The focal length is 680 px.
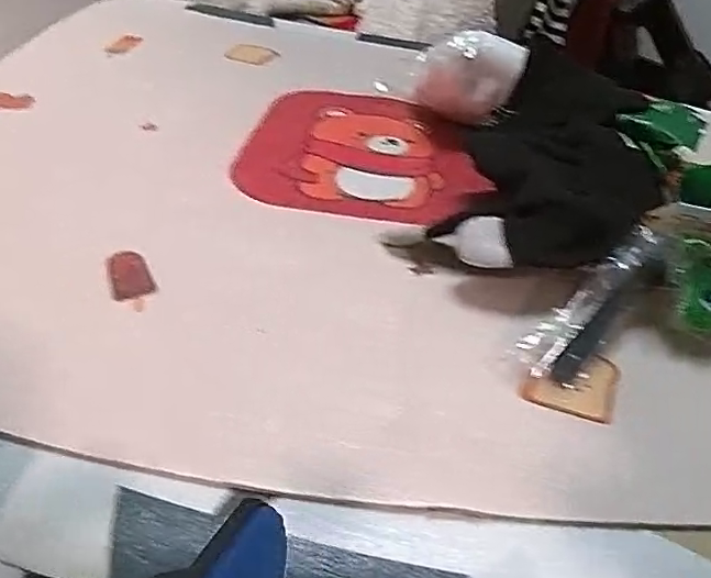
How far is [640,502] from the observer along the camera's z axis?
22.6cm

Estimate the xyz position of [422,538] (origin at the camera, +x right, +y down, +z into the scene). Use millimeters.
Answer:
(19, 82, 213)

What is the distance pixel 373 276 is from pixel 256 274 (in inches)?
2.19

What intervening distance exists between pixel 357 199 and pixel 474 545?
0.220m

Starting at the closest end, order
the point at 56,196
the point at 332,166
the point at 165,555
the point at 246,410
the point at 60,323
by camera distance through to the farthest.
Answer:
the point at 165,555, the point at 246,410, the point at 60,323, the point at 56,196, the point at 332,166

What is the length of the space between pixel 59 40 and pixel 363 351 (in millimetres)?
450

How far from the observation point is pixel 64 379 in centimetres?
25.3

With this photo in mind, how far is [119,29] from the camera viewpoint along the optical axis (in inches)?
22.61

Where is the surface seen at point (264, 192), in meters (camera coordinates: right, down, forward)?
(-0.053, -0.053, 0.377)

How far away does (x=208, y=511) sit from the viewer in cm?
21.6

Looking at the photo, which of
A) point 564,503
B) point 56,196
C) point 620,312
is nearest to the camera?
point 564,503

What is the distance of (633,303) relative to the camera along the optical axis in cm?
32.6

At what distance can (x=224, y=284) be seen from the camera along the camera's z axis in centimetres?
30.9

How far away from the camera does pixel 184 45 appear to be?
558 mm

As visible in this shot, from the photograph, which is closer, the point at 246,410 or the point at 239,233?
the point at 246,410

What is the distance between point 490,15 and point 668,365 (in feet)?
1.925

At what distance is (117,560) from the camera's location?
0.202 m

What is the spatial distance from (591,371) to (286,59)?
402 millimetres

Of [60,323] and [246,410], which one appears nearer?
[246,410]

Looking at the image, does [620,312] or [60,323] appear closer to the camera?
[60,323]

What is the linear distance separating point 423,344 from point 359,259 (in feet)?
0.213

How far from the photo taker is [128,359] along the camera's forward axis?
10.43 inches

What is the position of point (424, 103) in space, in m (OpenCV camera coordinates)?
(0.047, -0.135, 0.482)
